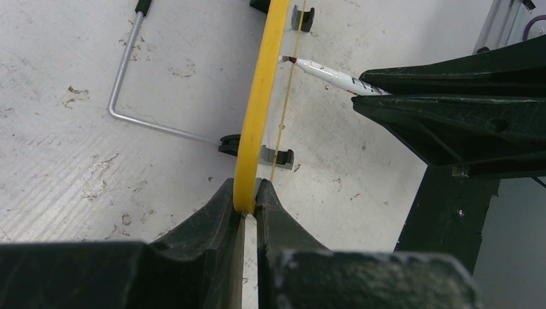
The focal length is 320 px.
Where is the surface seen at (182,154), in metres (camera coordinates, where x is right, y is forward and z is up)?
(-0.078, 0.274, 0.000)

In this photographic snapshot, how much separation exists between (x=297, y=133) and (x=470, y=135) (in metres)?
0.17

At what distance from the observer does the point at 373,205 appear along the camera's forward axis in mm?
368

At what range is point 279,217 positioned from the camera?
9.7 cm

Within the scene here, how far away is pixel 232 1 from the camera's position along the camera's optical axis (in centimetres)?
31.9

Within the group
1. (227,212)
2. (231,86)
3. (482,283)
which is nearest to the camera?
(227,212)

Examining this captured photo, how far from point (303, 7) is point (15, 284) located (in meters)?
0.38

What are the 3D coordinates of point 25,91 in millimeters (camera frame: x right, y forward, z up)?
(-183, 226, 47)

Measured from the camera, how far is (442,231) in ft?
1.35

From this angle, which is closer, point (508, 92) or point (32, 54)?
point (508, 92)

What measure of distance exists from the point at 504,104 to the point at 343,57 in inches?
8.98

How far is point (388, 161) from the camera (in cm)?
39.0

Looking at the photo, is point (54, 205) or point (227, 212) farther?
point (54, 205)

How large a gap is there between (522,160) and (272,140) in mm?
195

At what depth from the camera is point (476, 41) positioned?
524mm

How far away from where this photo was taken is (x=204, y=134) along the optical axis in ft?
0.94

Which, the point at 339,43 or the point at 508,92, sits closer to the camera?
the point at 508,92

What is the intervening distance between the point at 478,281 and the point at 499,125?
13.60 inches

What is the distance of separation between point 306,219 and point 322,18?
0.759 feet

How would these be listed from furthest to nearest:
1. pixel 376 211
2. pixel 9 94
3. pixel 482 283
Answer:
pixel 482 283 > pixel 376 211 > pixel 9 94

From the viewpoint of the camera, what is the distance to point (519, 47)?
18.1 cm

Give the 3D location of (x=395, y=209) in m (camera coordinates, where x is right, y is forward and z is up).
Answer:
(0.144, 0.383, -0.065)

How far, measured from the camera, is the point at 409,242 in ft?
1.26
